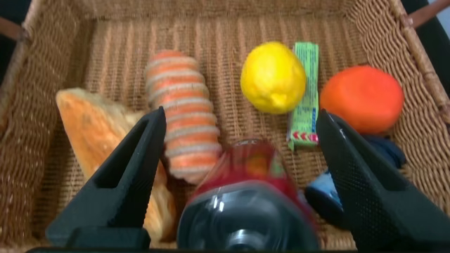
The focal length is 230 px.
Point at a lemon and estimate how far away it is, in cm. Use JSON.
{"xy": [274, 76], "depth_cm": 21.1}
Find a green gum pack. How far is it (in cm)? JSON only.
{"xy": [302, 136], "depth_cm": 23.7}
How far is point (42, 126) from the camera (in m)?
0.233
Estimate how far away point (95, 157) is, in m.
0.195
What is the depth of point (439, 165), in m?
0.209
